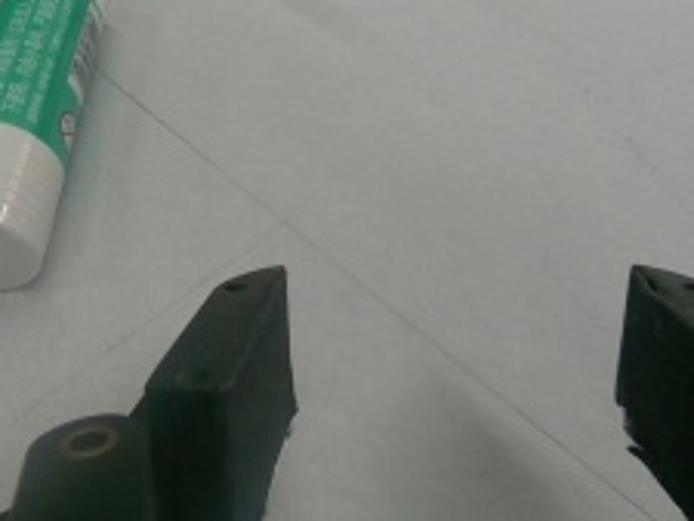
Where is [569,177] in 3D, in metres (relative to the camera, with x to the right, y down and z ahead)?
(0.059, -0.022, 0.173)

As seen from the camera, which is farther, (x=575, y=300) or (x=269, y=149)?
(x=269, y=149)

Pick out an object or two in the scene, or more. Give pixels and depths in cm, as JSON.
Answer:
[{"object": "glue stick", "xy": [7, 121], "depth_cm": 14.6}]

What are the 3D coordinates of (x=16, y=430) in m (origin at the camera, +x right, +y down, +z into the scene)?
(-0.063, 0.033, 0.132)

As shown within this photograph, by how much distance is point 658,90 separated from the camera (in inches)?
7.63

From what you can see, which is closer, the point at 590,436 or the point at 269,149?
the point at 590,436

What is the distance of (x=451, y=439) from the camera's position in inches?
5.17

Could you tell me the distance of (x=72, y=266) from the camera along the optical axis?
154mm

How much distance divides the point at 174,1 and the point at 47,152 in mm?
86

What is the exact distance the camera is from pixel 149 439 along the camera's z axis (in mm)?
68

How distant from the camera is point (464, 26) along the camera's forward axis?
21.0cm

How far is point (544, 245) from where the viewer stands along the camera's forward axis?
16.0cm

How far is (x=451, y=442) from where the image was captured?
13.1 centimetres

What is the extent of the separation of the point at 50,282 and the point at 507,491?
0.106 meters

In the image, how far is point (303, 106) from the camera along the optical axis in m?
0.186

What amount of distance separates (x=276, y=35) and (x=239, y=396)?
156 millimetres

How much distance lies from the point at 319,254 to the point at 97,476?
0.099 meters

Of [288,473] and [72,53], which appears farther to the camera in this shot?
[72,53]
